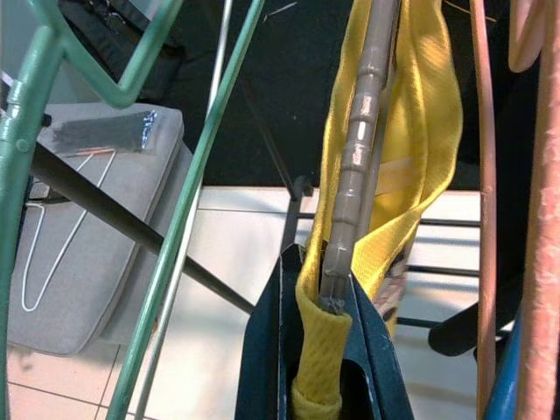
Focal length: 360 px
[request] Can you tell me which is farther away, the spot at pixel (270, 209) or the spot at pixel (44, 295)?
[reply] spot at pixel (270, 209)
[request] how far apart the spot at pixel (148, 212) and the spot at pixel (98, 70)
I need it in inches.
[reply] 25.0
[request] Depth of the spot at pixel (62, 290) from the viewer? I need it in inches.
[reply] 25.6
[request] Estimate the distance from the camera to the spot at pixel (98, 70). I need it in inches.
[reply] 4.9
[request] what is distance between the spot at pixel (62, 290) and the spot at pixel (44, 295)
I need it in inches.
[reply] 1.4
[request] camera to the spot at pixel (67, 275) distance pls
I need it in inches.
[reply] 26.0
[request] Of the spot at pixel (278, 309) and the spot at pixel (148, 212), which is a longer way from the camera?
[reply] spot at pixel (148, 212)
